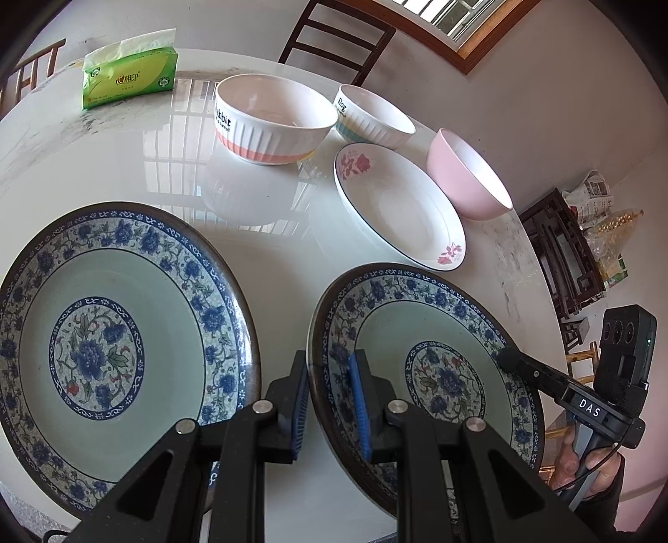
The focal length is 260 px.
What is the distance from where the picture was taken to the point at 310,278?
18.9cm

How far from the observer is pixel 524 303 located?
361 millimetres

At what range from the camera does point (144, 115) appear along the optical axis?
182 millimetres

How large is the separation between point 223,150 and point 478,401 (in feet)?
1.033

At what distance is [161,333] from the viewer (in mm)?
123

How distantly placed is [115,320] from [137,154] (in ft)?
0.529

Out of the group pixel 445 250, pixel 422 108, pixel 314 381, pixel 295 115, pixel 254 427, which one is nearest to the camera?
pixel 254 427

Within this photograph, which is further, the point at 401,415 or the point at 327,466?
the point at 327,466

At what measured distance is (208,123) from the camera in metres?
0.215

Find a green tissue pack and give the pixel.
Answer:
(129, 79)

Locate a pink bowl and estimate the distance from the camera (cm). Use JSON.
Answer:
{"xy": [467, 179], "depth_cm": 24.8}

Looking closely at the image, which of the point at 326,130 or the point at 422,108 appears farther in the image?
the point at 422,108

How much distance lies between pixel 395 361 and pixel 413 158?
0.359 metres

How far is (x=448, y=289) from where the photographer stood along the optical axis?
20.0 cm

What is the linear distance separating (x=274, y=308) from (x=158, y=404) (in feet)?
0.318

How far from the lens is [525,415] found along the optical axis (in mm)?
145

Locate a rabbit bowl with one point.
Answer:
(272,120)

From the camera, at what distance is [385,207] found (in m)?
0.270

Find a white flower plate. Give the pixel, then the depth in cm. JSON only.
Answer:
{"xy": [396, 209], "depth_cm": 27.9}

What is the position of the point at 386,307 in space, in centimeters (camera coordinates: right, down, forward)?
(3.9, 1.3, 17.0)

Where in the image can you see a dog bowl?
(372, 115)

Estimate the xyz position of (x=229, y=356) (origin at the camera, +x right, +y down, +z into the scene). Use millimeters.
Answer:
(-55, 38, 130)
